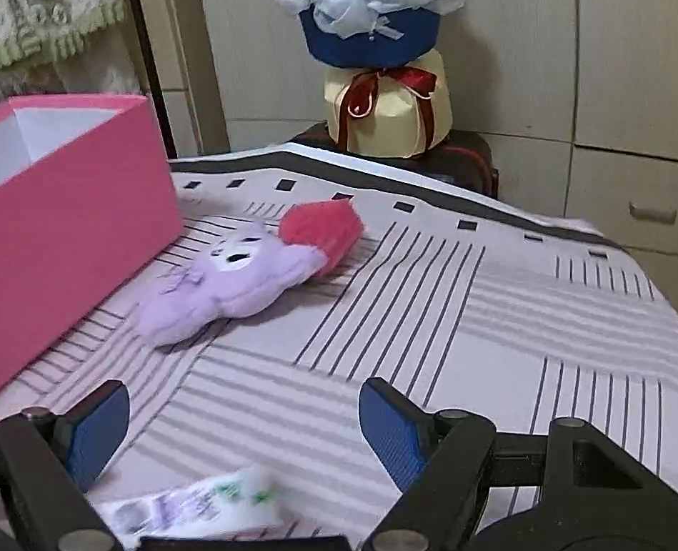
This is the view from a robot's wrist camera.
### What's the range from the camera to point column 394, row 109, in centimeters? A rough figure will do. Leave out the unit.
73

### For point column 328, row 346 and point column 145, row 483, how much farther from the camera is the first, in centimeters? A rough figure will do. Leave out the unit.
6

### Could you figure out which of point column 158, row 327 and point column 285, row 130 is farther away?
point column 285, row 130

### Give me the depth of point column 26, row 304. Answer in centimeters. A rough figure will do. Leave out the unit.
28

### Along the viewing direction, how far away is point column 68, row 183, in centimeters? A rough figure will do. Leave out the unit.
29

